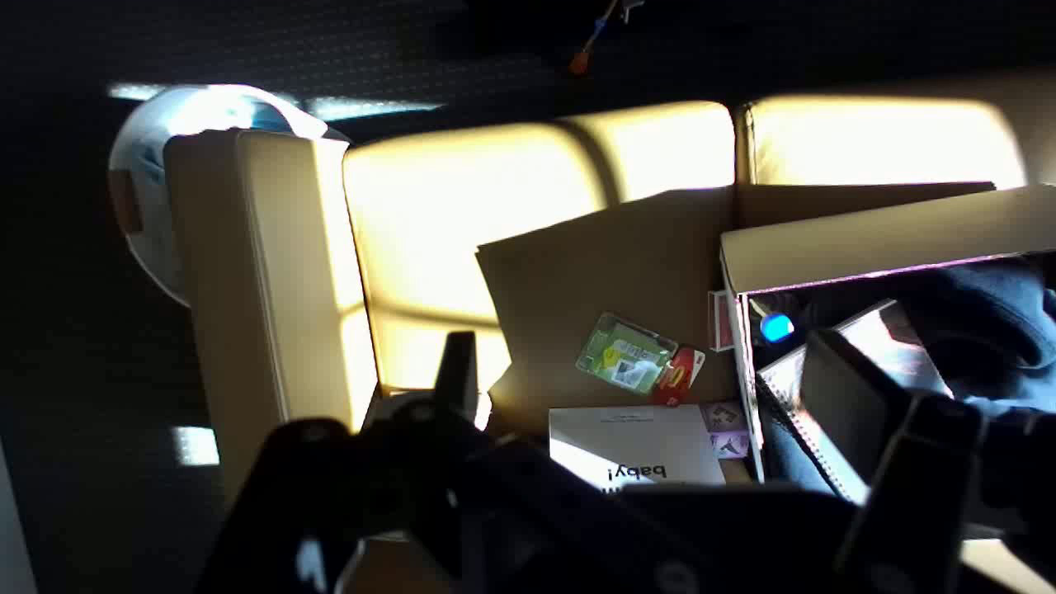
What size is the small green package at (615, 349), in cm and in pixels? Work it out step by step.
Real size ≈ 11.6 cm
Edges: (589, 338), (661, 370)
Apparent size = √((661 − 589)² + (370 − 338)²) = 79 px
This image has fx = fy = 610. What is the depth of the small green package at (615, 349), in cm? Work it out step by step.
Depth = focal length × real size / apparent size = 610 × 11.6 / 79 = 89.6 cm
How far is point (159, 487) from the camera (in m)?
1.582
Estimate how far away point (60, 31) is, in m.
1.368
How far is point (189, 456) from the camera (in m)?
1.553
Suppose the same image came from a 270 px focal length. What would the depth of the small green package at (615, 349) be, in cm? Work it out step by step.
Depth = focal length × real size / apparent size = 270 × 11.6 / 79 = 39.6 cm
